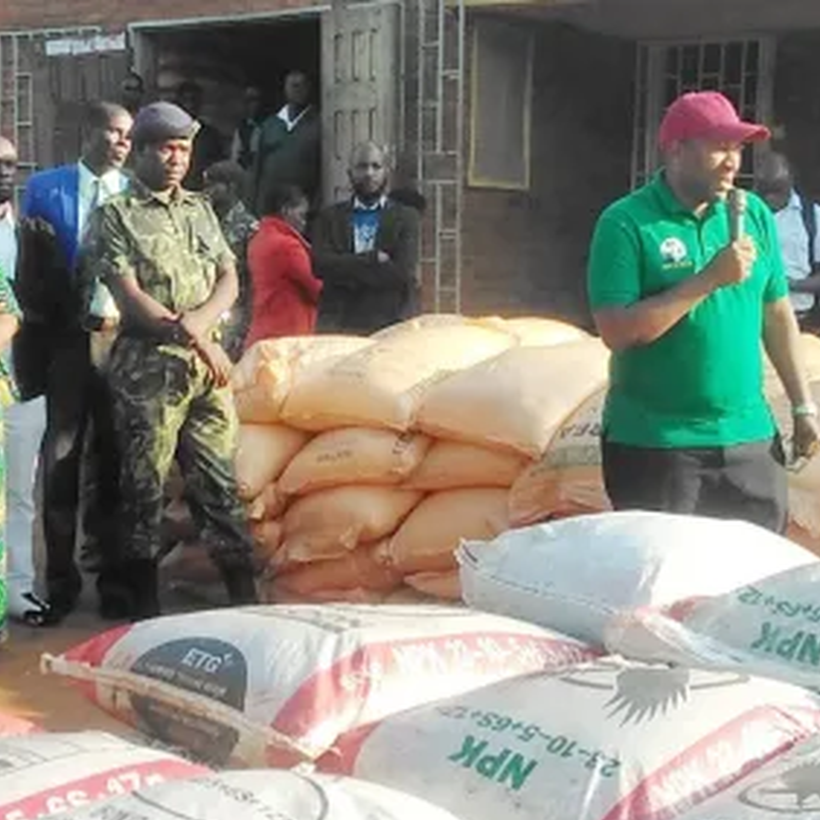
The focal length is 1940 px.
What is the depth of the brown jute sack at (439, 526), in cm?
572.3
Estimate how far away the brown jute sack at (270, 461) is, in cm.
601.6
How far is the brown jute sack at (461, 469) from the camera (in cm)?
565.6
